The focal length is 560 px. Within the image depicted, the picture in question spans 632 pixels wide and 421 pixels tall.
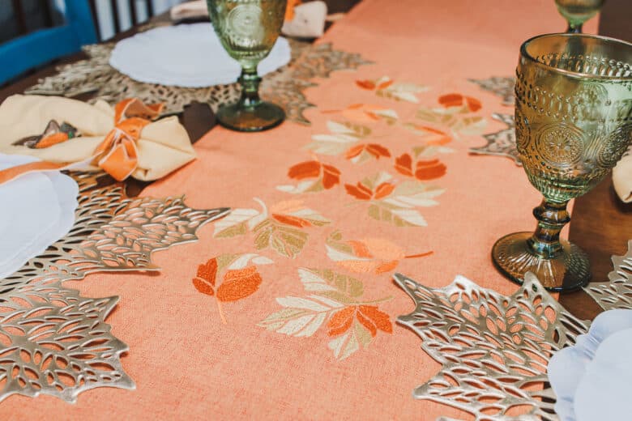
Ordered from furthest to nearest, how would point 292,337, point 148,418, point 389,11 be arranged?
point 389,11
point 292,337
point 148,418

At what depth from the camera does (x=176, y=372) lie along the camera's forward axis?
0.43 metres

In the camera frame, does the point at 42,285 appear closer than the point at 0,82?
Yes

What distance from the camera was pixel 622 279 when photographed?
1.75ft

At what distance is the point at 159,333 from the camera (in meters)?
0.47

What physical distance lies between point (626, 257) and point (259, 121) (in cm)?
52

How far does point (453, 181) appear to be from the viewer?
2.35 feet

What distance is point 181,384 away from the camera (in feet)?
1.38

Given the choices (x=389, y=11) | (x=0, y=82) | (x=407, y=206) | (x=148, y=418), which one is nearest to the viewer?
(x=148, y=418)

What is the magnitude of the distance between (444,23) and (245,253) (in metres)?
1.01

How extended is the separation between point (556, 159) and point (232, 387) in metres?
0.33

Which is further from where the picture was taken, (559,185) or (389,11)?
(389,11)

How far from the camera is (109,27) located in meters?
3.14

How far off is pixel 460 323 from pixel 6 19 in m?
1.76

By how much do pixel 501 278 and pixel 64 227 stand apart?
0.45m

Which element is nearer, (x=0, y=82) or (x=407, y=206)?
(x=407, y=206)

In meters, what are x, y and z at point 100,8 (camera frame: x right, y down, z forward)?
(-1.20, -1.13, 3.10)

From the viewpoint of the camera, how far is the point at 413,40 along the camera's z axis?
48.8 inches

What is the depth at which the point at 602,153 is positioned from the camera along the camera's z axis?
0.47 metres

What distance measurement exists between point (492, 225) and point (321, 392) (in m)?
0.31

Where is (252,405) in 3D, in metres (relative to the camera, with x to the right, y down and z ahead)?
(-0.05, 0.14, 0.41)

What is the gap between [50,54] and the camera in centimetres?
123

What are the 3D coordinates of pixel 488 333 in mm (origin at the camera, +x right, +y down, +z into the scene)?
(143, 103, 463)
